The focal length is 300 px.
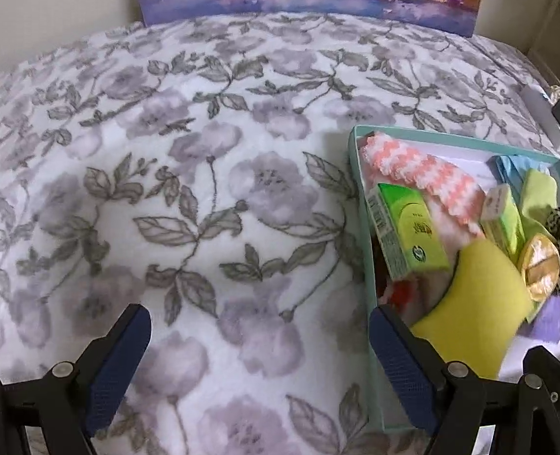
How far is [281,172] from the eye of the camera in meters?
0.26

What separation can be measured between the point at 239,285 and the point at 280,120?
165 millimetres

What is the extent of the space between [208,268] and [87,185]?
0.16 metres

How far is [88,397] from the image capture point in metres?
0.06

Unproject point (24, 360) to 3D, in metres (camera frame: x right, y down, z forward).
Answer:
(-0.220, 0.119, 0.173)

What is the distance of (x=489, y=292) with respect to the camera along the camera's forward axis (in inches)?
6.17

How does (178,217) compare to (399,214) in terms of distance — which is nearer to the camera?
(399,214)

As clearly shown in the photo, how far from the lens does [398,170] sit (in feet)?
0.74

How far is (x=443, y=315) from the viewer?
6.07 inches

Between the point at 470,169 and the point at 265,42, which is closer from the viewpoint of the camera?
the point at 470,169

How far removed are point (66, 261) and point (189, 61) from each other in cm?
28.1

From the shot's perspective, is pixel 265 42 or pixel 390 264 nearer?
pixel 390 264

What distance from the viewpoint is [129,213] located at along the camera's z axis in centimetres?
23.7

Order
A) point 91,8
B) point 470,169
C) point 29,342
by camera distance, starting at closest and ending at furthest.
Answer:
point 29,342, point 470,169, point 91,8

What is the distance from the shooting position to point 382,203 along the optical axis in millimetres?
189

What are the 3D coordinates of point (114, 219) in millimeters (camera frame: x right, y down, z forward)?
(-144, -7, 234)

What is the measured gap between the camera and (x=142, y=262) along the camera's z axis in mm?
219

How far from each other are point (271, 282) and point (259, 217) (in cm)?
5.4

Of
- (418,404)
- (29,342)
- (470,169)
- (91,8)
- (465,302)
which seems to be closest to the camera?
(418,404)

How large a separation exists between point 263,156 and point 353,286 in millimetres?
136

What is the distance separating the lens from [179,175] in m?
0.26

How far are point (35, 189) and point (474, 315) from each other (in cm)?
40.4

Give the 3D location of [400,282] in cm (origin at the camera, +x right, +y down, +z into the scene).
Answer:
(7.9, 3.6, 18.3)
